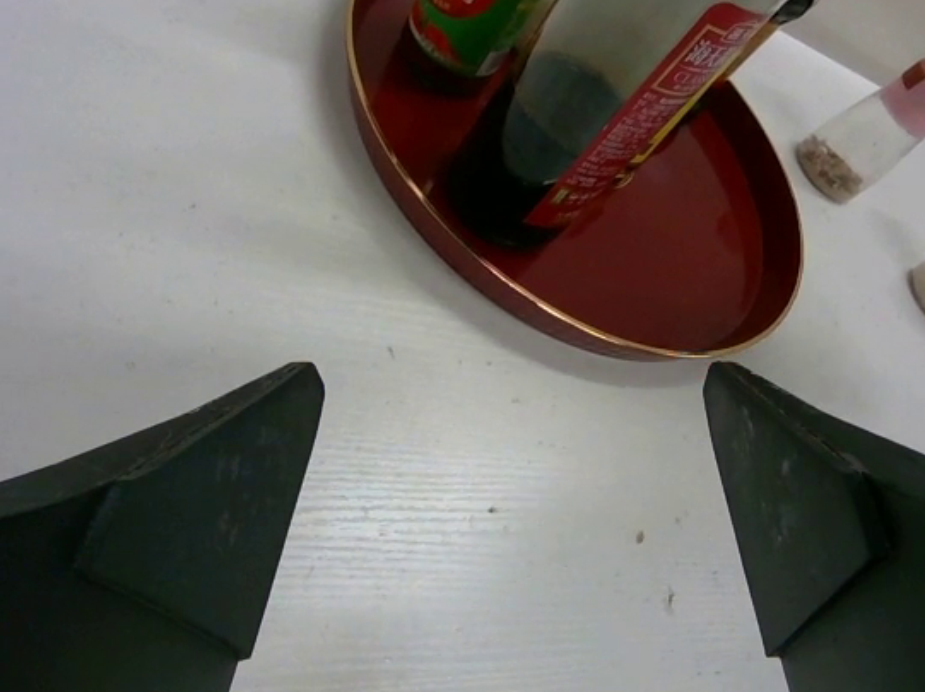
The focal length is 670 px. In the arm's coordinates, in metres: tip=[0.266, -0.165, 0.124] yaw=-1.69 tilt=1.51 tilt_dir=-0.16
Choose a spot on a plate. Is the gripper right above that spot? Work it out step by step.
Plate: at (683, 267)
Going straight down, the gripper lands at: (347, 515)
Gap right in the image ≈ 0.166 m
Gap up in the image ≈ 0.166 m
Image right, in the arm's axes = (cos(yaw), sin(yaw)) = (cos(-1.69), sin(-1.69)) = (-0.119, -0.993)
Image up, in the arm's axes = (-sin(yaw), cos(yaw)) = (0.993, -0.119)
Move = gap right × image right + gap up × image up = 0.166 × (-0.119, -0.993) + 0.166 × (0.993, -0.119) = (0.145, -0.185) m
Target = tip + move = (0.266, -0.165) + (0.145, -0.185) = (0.411, -0.350) m
Length of the move = √(0.145² + (-0.185)²) = 0.235 m
Lined up (within 0.02 m)? 0.235 ≥ 0.02, so no
